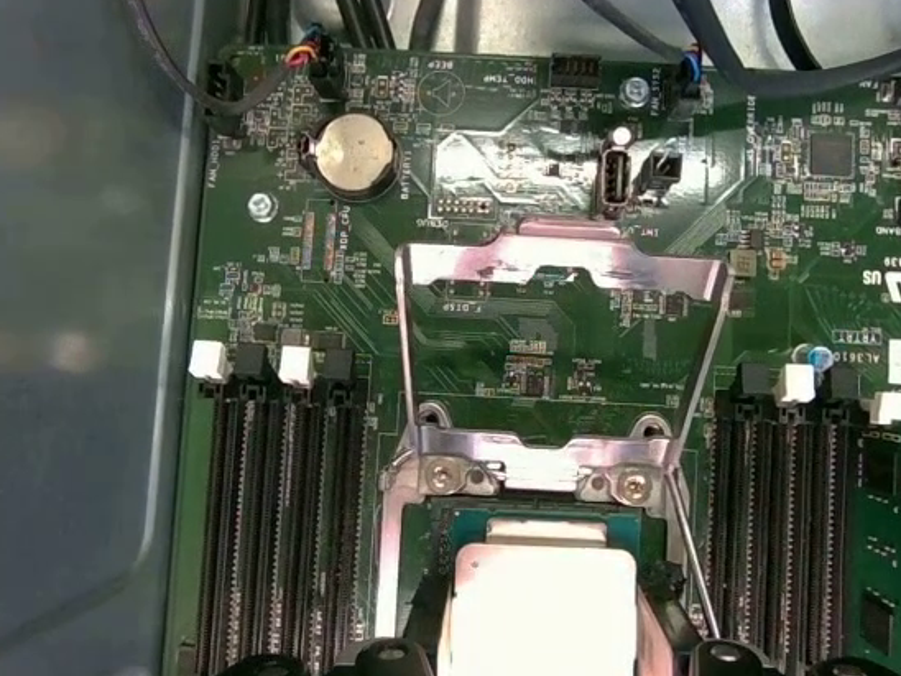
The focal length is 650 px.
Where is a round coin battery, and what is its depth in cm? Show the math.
Position in the image: (355, 152)
Edges: (329, 122), (377, 197)
Size in pixels = sqrt((377 - 329)^2 + (197 - 122)^2) = 89 px
Actual size: about 2.3 cm
Depth = focal length * actual size / size in pixels = 650 * 2.3 / 89 = 16.8 cm
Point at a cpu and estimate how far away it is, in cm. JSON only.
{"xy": [540, 622], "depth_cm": 15.0}
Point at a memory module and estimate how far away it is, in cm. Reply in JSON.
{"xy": [893, 540], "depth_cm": 14.1}
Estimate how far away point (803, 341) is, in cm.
16.5
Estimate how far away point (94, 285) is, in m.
0.13
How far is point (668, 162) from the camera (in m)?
0.16
